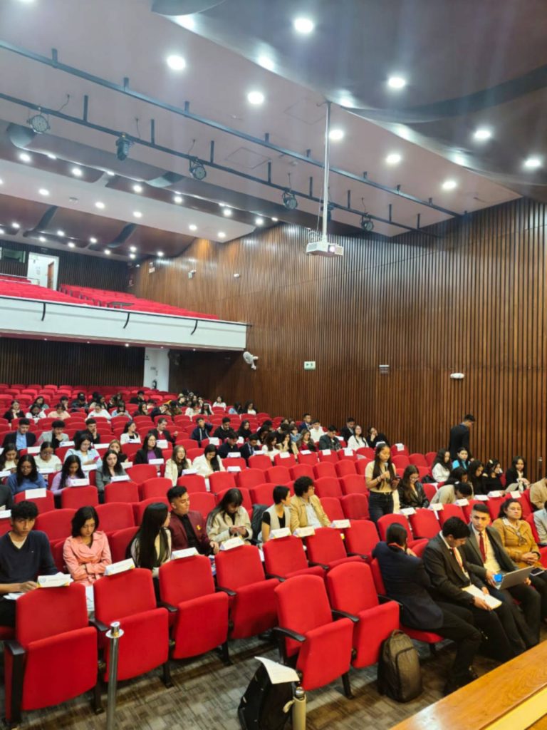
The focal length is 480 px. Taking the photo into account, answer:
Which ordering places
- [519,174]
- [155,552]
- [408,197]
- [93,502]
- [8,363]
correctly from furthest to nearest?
[8,363], [408,197], [519,174], [93,502], [155,552]

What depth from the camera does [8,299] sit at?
1115cm

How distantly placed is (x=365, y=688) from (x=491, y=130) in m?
5.14

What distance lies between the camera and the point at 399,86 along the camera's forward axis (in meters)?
4.45

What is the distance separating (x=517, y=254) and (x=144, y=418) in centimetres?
772

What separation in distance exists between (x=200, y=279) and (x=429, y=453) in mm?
11411

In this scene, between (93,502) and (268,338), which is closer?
(93,502)

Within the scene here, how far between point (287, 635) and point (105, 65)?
6.16 m

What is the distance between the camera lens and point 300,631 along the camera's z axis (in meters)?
2.90

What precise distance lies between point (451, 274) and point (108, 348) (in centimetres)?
1339

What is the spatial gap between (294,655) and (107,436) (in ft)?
18.9

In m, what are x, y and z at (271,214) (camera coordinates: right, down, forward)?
(-0.04, -3.13, 10.07)

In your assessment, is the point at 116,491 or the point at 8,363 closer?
the point at 116,491

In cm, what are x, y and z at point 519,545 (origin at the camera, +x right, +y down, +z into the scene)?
(224, 164, 439)

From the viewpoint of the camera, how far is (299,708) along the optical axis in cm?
208

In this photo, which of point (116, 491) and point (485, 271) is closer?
point (116, 491)

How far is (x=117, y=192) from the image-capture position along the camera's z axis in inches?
495

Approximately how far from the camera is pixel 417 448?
994cm

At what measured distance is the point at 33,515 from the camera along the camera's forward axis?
10.2 ft

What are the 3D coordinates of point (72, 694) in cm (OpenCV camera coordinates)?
(-107, 176, 258)

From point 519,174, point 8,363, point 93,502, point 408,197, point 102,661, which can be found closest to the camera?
point 102,661

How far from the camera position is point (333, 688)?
120 inches

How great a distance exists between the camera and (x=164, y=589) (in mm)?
3109
